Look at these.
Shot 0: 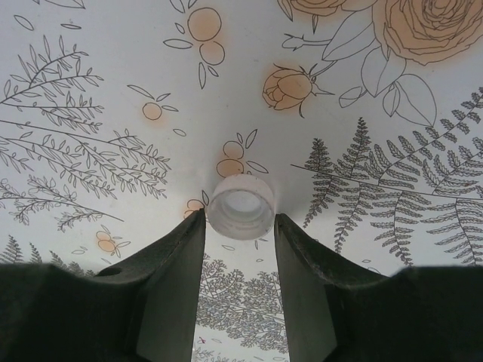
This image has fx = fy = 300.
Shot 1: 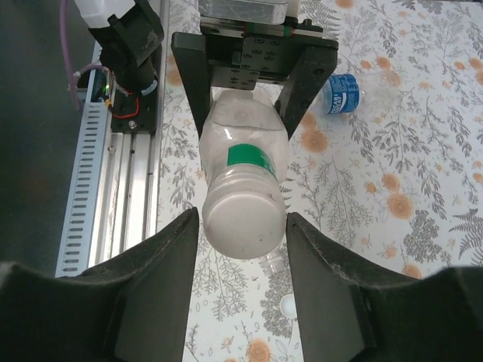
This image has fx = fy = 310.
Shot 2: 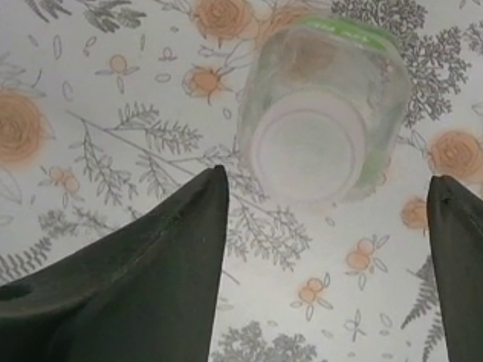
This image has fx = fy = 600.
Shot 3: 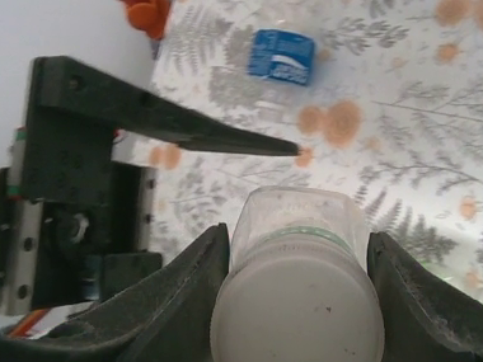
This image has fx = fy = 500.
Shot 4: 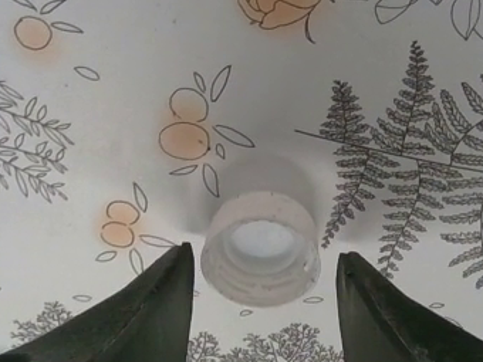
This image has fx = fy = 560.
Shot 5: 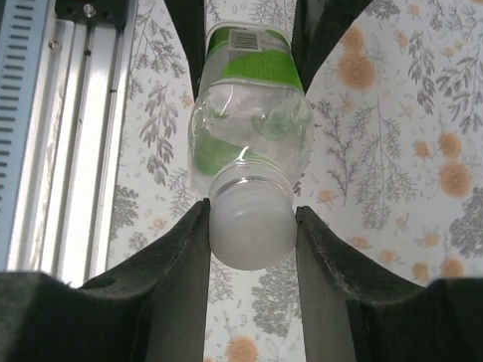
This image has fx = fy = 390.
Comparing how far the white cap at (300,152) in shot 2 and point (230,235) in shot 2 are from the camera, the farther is point (230,235) in shot 2.
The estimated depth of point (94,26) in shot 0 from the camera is 11.3 cm.
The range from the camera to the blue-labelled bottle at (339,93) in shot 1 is 48.8 cm.
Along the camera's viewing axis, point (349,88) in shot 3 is 47.7 cm out.
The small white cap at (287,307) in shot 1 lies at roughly 41.4 cm from the camera.
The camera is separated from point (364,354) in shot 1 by 6.1 cm.
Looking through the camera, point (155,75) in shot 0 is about 12.0 cm away.
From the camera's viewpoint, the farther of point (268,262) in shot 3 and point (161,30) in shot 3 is point (161,30) in shot 3.
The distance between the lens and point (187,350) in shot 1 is 38.7 cm.
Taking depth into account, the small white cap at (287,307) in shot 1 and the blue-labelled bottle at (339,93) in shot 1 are 33.4 cm apart.
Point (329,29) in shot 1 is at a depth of 62.5 cm.
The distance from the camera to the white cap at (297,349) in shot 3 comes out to 11.0 cm.
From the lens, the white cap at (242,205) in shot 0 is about 14.4 cm away.
